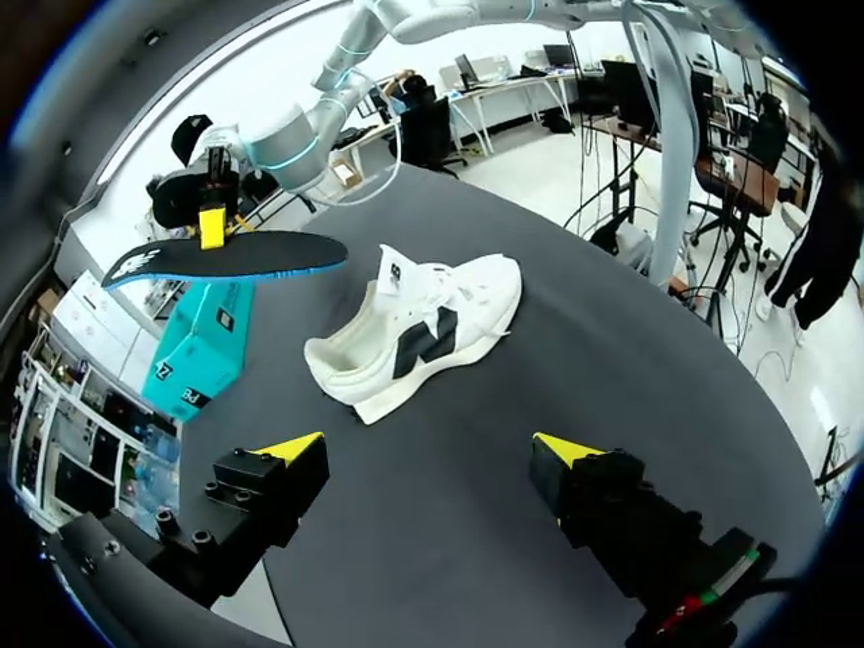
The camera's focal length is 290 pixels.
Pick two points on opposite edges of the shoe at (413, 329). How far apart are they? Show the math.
Real size: about 22.7 cm
Edge pixels: (353, 407), (465, 263)
Size in pixels = sqrt((465 - 353)^2 + (407 - 263)^2) = 182 px
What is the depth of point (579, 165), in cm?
196.3
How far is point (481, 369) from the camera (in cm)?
33.5
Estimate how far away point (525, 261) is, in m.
0.415
